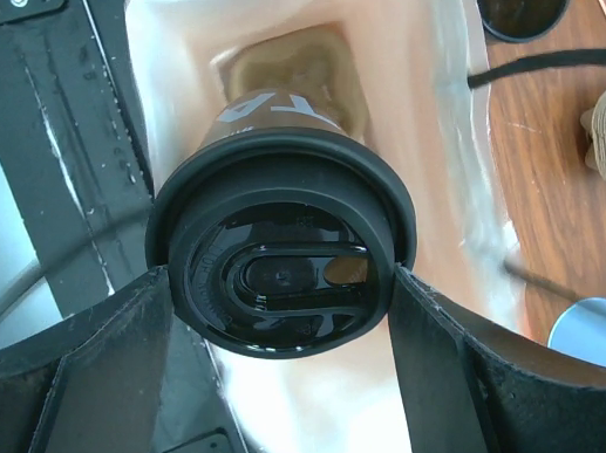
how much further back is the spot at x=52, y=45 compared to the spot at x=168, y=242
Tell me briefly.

Close to 23.0 centimetres.

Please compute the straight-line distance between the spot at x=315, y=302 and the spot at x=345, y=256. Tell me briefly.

~1.9 centimetres

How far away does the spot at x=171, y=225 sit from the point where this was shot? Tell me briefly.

Looks like 14.2 centimetres.

